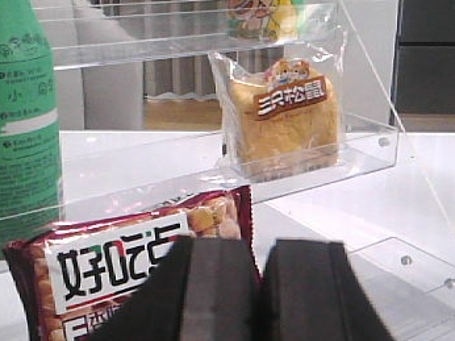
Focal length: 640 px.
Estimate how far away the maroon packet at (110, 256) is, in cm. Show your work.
Physical size ≈ 13.1 cm
Edges: (24, 305), (230, 189)
Apparent size = sqrt((230 - 24)^2 + (305 - 189)^2) = 236 px
Depth = focal length * physical size / apparent size = 640 * 13.1 / 236 = 35.5 cm
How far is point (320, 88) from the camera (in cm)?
45.9
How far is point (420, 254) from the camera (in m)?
0.587
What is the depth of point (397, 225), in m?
0.650
